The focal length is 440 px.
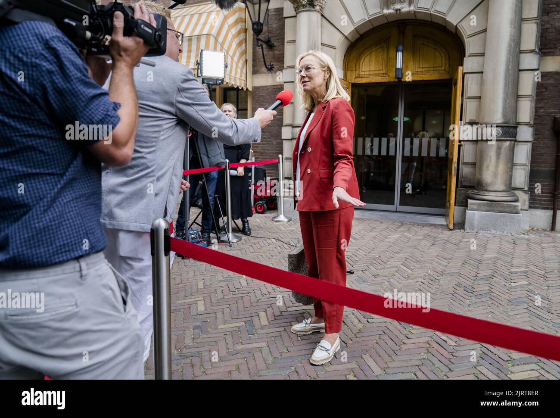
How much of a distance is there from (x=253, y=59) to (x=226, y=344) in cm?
831

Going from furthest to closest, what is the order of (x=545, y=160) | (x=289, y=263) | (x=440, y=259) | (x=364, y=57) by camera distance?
1. (x=364, y=57)
2. (x=545, y=160)
3. (x=440, y=259)
4. (x=289, y=263)

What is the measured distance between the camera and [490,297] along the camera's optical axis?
4.42 meters

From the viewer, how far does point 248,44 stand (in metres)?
10.3

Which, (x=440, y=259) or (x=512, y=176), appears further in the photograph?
(x=512, y=176)

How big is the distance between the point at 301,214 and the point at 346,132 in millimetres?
725

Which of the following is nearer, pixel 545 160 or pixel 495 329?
pixel 495 329

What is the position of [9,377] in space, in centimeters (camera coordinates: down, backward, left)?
(49, -126, 78)

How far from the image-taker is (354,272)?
5.23 m

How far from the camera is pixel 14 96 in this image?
1102 millimetres

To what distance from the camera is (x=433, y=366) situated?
306 centimetres

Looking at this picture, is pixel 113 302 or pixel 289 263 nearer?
pixel 113 302

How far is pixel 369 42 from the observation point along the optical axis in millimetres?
9352

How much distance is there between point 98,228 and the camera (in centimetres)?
131

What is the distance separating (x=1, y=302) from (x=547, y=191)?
8731 mm

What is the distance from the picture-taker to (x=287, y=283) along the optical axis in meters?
1.81

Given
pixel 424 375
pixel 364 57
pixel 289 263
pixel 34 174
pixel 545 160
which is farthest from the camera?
pixel 364 57

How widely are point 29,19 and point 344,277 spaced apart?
258 centimetres

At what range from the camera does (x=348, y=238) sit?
3199 mm

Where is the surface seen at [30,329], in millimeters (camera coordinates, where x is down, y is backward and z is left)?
(322, -1167, 664)

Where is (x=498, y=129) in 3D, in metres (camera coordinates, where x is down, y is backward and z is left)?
(-1.37, -7.55, -3.76)

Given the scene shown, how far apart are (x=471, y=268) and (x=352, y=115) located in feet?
11.0

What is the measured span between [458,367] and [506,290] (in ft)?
6.44
